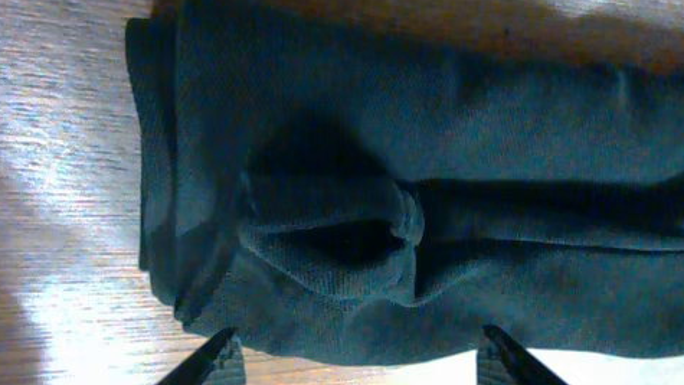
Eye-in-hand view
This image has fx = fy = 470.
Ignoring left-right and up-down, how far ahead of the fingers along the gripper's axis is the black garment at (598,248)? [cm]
Approx. 4.3 cm.
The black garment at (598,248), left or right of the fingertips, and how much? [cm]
6.9 cm to the right.
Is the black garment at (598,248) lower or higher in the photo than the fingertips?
Higher.
